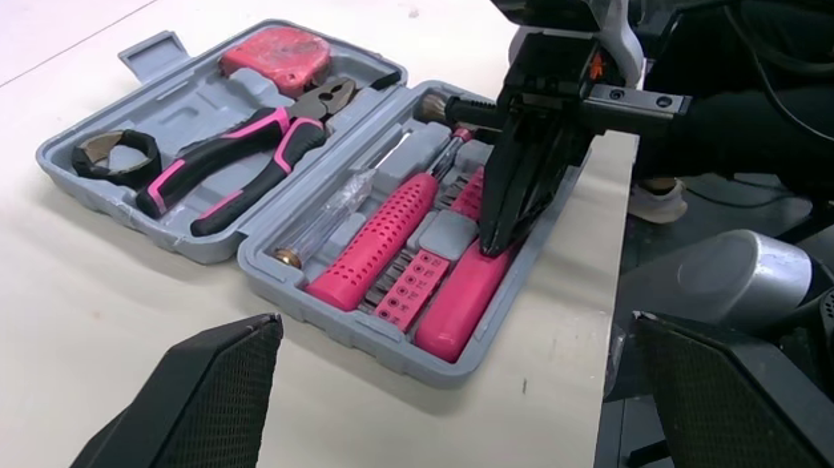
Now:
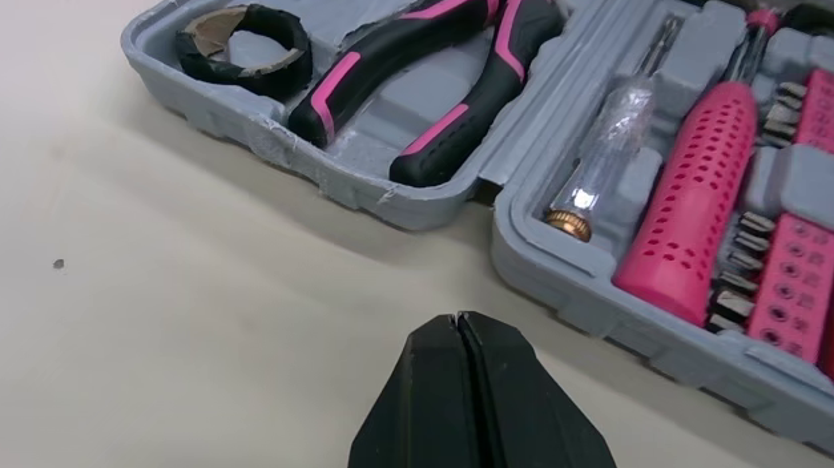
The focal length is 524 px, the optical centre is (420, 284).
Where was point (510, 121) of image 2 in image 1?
[266, 199]
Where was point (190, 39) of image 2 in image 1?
[82, 152]
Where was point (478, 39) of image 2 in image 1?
[272, 148]
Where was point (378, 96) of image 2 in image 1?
[201, 185]
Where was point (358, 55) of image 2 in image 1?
[183, 161]
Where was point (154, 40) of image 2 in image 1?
[59, 153]
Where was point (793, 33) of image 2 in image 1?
[476, 143]
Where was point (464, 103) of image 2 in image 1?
[242, 189]
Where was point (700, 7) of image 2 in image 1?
[426, 125]
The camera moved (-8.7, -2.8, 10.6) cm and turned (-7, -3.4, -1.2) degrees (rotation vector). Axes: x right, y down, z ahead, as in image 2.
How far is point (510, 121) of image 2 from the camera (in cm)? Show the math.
Match in image 1: (266, 199)
Lens distortion: small
With the camera's turn undone = (266, 199) rotated by (7, 3.4, 1.2) degrees = (298, 131)
Shift in x = 298 - 510 = -212 px
Pixels from centre = 298 - 420 = -122 px
Depth = (focal length * move right - pixels from centre * move ahead) / shift = (524 * (-8.7) - (-122) * 10.6) / (-212) = (-4558.8 - (-1293.2)) / (-212) = -3265.6 / (-212) = 15.4 cm
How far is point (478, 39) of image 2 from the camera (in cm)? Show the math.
Match in image 1: (272, 148)
Lens distortion: small
With the camera's turn undone = (272, 148) rotated by (7, 3.4, 1.2) degrees = (303, 77)
Shift in x = 303 - 478 = -175 px
Pixels from centre = 303 - 420 = -117 px
Depth = (focal length * move right - pixels from centre * move ahead) / shift = (524 * (-8.7) - (-117) * 10.6) / (-175) = (-4558.8 - (-1240.2)) / (-175) = -3318.6 / (-175) = 19.0 cm
